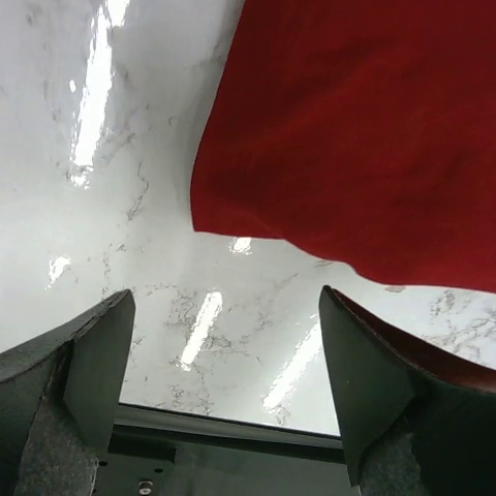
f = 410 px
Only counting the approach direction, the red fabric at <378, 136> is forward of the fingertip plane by 6 cm.
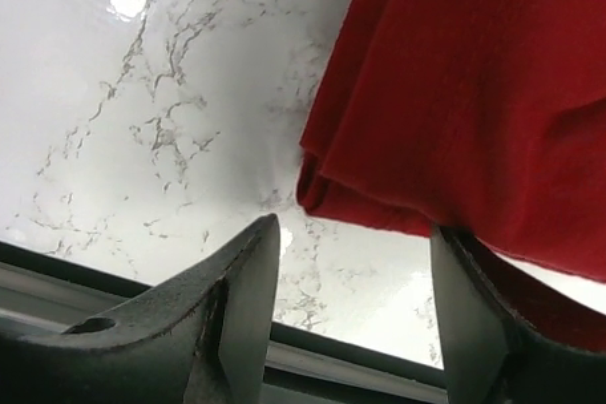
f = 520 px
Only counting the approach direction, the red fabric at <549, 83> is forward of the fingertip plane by 1 cm.
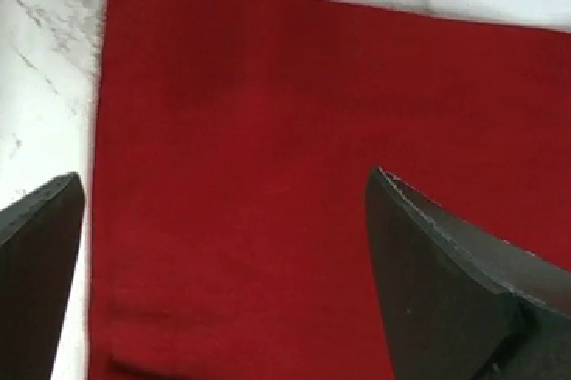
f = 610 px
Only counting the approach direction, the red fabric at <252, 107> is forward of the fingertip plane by 5 cm.
